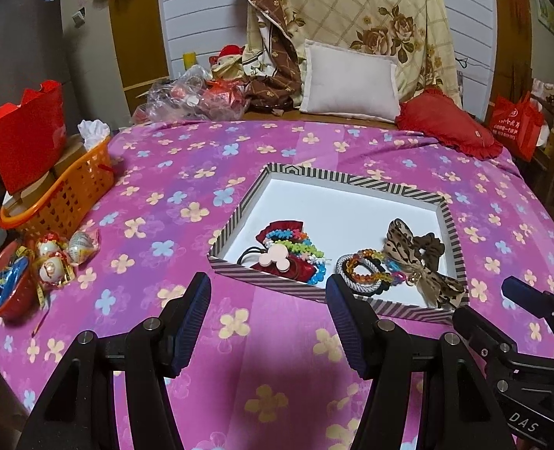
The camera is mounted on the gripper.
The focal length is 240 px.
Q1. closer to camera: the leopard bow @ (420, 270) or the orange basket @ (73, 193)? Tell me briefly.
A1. The leopard bow is nearer the lens.

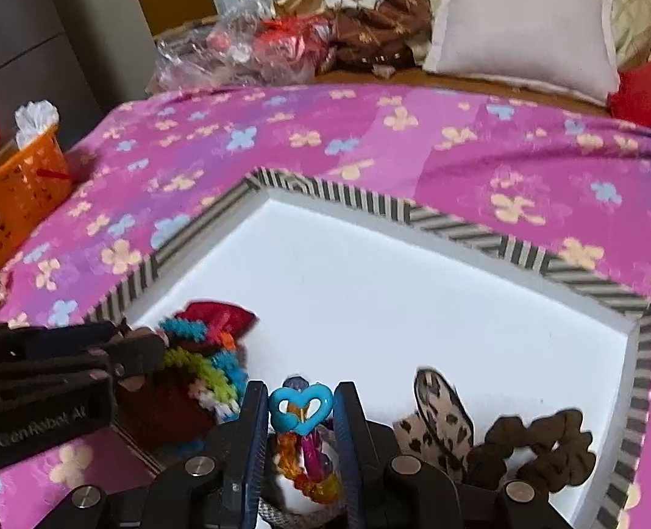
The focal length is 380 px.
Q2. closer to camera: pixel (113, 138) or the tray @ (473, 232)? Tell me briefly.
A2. The tray @ (473, 232) is nearer the lens.

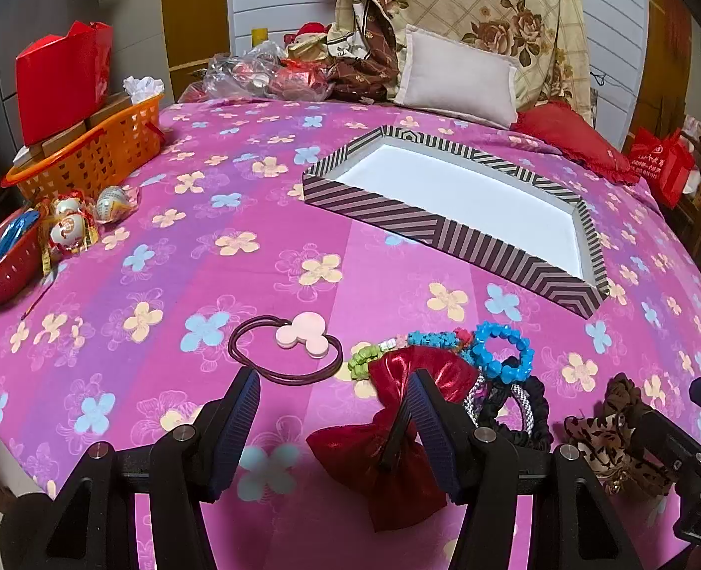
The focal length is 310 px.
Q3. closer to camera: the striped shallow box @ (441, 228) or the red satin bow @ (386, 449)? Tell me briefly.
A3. The red satin bow is nearer the lens.

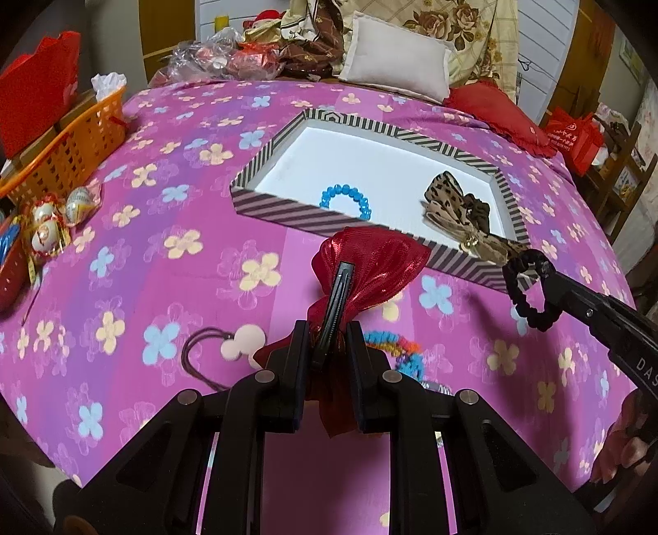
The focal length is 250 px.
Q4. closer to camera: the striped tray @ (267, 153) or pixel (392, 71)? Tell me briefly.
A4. The striped tray @ (267, 153) is nearer the lens.

